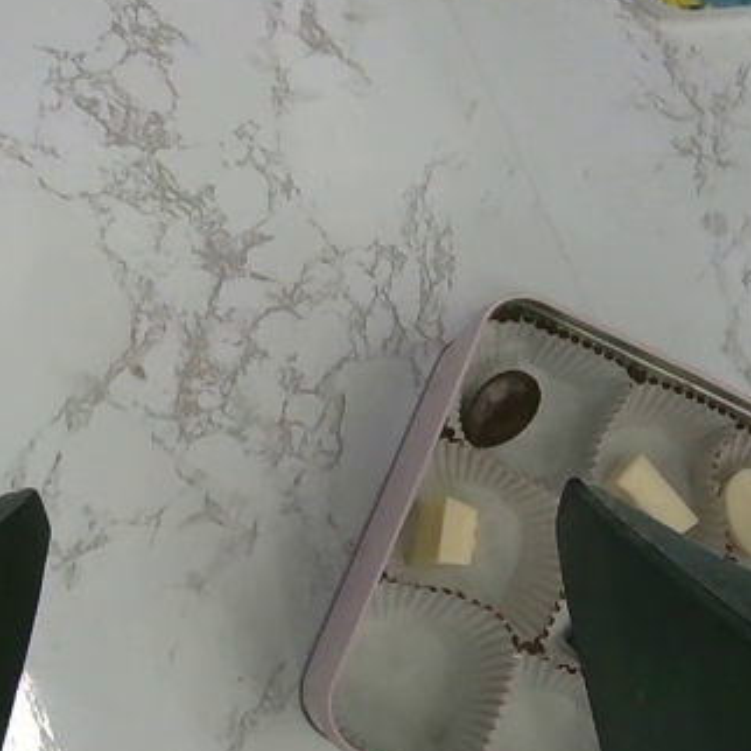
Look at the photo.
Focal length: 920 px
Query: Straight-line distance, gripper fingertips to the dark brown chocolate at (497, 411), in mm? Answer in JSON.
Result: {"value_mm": 240}
